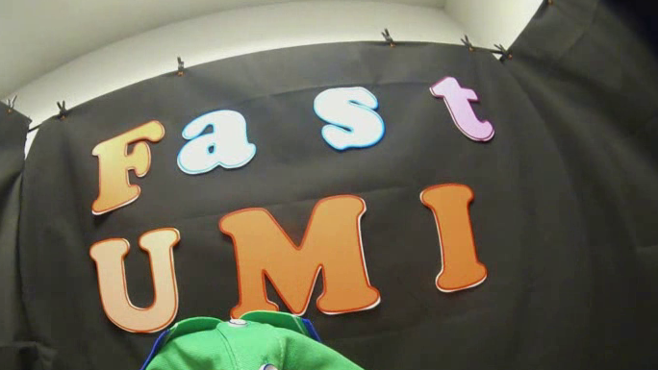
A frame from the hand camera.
Of the point at <332, 93> and the point at <211, 46>, the more distant from the viewpoint is the point at <211, 46>.
Of the point at <145, 226> and the point at <152, 86>, the more distant from the viewpoint is the point at <152, 86>.
Of the point at <168, 106> and the point at <16, 257>, the more distant from the viewpoint is the point at <168, 106>.
